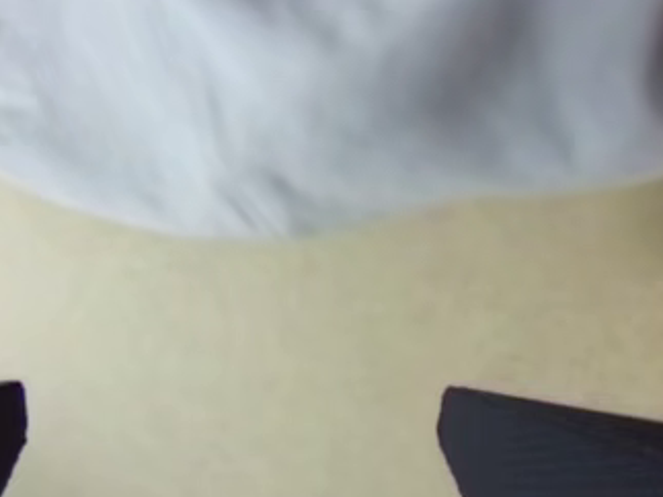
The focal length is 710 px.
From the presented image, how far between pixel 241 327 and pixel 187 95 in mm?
63

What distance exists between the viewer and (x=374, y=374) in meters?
0.175

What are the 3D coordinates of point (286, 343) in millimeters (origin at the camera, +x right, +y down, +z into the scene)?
(-12, 25, 183)

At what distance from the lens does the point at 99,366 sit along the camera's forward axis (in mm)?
221

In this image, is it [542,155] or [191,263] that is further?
[191,263]

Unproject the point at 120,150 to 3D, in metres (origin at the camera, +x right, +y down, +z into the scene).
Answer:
(-0.057, -0.026, 0.183)

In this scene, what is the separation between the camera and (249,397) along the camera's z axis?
0.195 meters

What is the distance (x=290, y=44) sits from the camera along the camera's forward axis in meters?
0.149

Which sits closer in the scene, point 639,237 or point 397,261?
point 639,237

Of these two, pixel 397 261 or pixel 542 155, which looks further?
pixel 397 261

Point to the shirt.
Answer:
(401, 21)

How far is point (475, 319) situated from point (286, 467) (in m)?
0.078

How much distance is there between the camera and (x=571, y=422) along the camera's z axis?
0.261 feet

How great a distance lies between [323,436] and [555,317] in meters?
0.075

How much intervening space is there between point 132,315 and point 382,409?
8.0 centimetres

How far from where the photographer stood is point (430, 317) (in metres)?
0.162

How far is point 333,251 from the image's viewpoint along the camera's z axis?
167 millimetres

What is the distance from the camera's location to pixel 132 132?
0.587 ft
